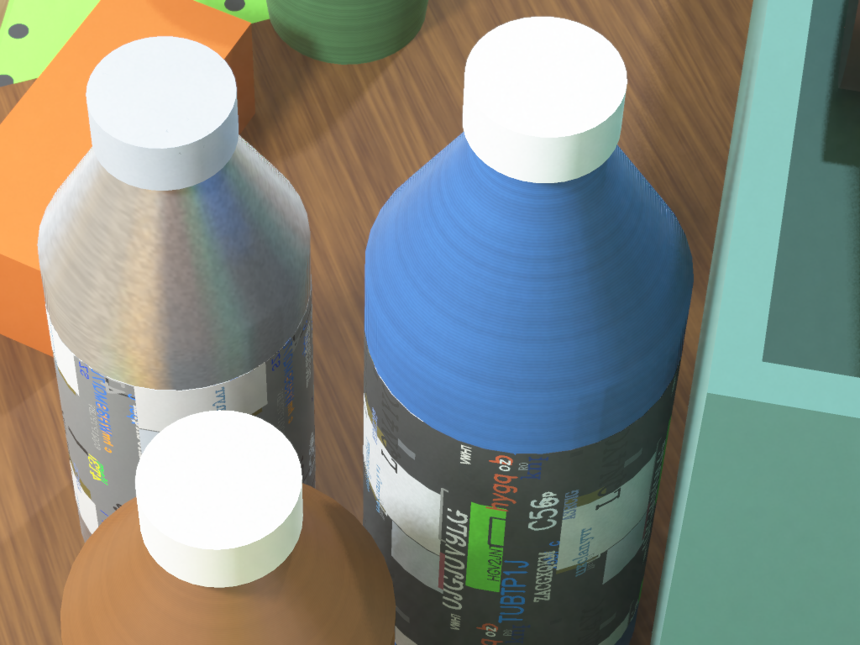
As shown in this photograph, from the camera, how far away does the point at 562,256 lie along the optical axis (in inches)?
19.53

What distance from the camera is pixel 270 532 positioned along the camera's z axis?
0.464 meters

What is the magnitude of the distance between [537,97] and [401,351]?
6.5cm

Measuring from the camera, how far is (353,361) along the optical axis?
0.674m

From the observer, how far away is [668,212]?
526mm

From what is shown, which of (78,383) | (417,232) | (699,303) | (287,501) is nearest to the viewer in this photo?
(287,501)

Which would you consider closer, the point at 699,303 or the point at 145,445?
the point at 145,445

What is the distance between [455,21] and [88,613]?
297 millimetres

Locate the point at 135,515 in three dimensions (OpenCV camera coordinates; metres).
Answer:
(-0.056, 0.037, 0.495)

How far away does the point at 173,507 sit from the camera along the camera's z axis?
46.7 centimetres

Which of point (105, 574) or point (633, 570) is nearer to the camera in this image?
point (105, 574)

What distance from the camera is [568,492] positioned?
1.761 ft

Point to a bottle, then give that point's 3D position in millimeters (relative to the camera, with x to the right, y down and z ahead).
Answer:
(522, 356), at (18, 7, 504)

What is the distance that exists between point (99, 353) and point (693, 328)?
0.629 ft

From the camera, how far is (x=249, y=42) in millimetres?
699

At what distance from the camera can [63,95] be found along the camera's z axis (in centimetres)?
67.8

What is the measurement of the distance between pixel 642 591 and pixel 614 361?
0.139 m

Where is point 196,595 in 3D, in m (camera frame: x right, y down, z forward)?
(-0.043, 0.050, 0.477)
